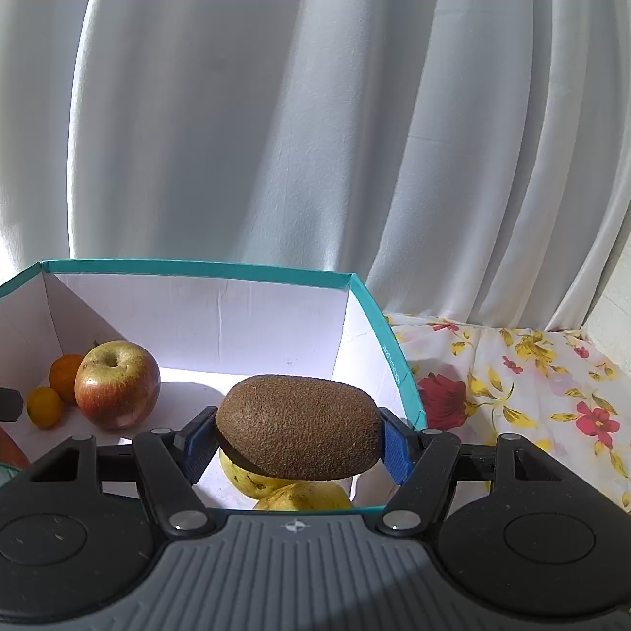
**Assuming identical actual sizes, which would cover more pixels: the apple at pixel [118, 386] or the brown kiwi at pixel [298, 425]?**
The brown kiwi

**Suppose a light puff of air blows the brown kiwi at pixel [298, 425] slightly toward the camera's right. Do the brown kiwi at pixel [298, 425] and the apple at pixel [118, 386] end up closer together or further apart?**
Further apart

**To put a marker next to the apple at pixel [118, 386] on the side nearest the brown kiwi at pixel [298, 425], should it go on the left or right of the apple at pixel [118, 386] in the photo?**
Right

